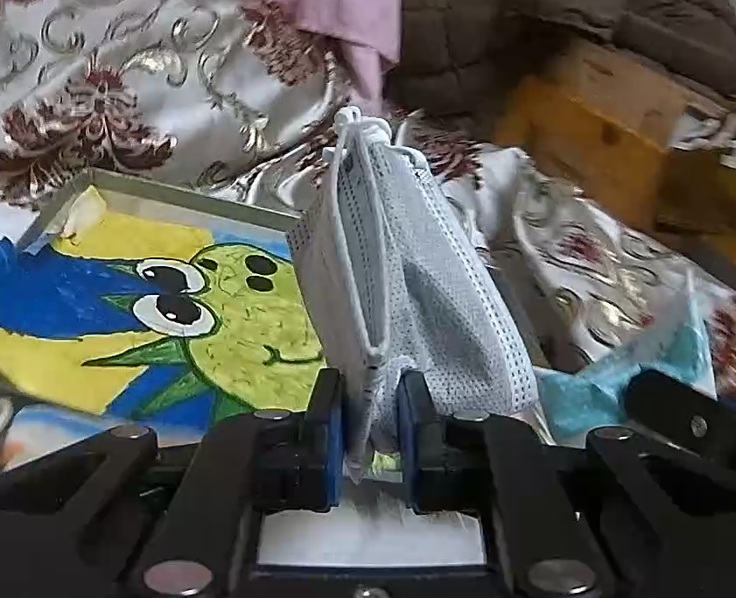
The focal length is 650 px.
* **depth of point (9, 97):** 470mm
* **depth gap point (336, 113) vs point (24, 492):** 643mm
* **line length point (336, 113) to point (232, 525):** 690mm
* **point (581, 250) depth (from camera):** 515mm
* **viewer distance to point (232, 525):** 72mm
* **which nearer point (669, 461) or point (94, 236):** Point (669, 461)
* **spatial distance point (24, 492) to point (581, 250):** 494mm
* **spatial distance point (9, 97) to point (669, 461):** 549mm
